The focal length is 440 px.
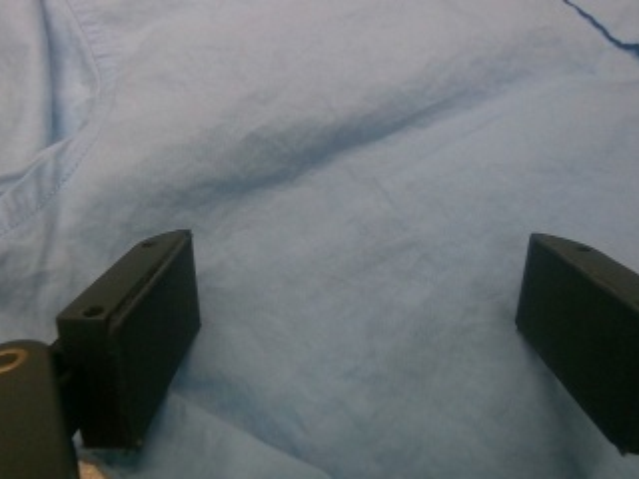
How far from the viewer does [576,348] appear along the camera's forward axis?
7.7 centimetres

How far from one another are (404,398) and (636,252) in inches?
2.71

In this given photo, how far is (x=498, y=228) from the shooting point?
0.109 metres

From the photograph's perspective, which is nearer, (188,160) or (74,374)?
(74,374)

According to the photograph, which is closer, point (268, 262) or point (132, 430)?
point (132, 430)

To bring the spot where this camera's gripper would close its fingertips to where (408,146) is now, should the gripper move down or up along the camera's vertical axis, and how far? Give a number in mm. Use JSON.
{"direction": "up", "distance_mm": 37}

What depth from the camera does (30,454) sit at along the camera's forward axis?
4.7 cm

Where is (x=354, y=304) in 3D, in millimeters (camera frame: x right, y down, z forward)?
(8, 15, 99)

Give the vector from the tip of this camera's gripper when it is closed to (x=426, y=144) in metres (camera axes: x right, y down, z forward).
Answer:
(0.025, -0.038, 0.025)

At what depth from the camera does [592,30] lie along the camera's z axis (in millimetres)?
163

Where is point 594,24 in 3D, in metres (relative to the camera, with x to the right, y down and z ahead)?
(0.105, -0.082, 0.165)

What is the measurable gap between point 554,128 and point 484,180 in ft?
0.139

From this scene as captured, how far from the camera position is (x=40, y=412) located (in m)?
0.053

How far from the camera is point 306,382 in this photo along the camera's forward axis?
3.55 inches

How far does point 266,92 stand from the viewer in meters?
0.136

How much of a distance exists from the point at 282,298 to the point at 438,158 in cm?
6.8

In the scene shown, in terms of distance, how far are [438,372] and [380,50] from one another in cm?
11.2

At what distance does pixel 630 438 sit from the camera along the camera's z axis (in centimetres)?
6.4

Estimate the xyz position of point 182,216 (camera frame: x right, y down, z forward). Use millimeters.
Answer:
(-36, -6, 114)

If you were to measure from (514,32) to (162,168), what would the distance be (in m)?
0.133

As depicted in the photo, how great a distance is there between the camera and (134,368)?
0.069 metres

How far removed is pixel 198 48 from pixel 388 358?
0.394 ft

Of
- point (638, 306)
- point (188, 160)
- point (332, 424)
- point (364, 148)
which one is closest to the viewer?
point (638, 306)

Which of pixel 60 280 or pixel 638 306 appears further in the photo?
pixel 60 280

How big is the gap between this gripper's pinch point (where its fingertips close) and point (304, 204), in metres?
0.022

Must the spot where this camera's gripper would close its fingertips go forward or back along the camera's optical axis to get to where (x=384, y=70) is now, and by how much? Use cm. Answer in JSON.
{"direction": "forward", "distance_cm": 3.3}

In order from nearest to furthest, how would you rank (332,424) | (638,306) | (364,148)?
1. (638,306)
2. (332,424)
3. (364,148)
